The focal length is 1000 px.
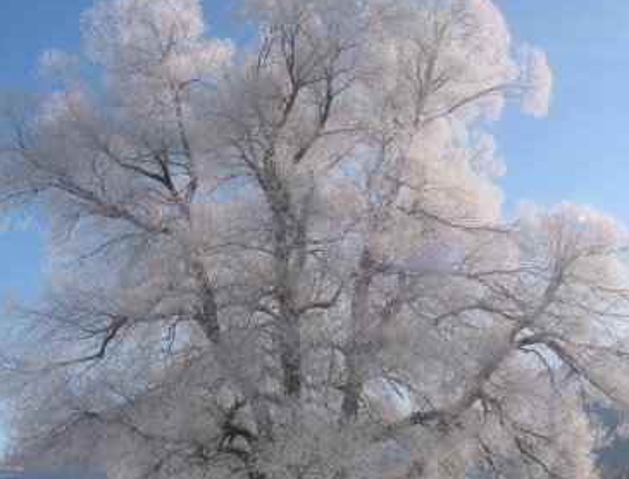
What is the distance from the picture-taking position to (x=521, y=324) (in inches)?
909

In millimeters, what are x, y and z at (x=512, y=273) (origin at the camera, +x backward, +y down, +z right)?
(-23289, 785, 4654)

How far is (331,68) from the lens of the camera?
2403 centimetres

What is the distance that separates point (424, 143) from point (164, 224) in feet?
21.1

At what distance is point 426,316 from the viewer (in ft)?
73.9

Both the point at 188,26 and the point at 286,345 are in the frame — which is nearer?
the point at 286,345

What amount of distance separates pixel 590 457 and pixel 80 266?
44.0ft

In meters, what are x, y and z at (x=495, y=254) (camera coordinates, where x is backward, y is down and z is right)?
(-23.30, 0.34, 4.24)

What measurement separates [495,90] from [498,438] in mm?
8974

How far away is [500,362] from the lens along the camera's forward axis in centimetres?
2272

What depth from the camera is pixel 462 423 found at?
2225cm

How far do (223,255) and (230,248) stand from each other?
0.27 meters

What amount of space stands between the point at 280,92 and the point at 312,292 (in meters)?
4.90

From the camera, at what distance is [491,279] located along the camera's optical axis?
76.8ft

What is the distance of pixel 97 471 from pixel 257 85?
30.8ft

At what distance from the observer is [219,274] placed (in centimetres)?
2249

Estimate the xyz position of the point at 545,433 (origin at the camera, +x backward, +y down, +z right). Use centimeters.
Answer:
(-2410, 475, 567)

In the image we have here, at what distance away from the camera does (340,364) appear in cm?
2201

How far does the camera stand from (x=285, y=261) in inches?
868

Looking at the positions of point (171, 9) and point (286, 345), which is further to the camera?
point (171, 9)
